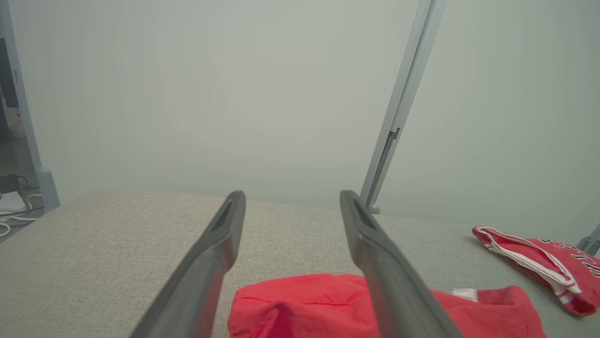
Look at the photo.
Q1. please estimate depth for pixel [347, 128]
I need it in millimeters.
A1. 703 millimeters

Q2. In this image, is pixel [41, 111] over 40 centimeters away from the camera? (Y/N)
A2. Y

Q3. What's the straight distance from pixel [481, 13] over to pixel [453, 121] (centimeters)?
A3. 29.0 centimeters

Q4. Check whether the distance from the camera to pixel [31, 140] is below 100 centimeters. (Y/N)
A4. Y

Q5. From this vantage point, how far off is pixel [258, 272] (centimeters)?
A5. 28.5 centimeters

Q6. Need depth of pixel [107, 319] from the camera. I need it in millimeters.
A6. 212 millimeters

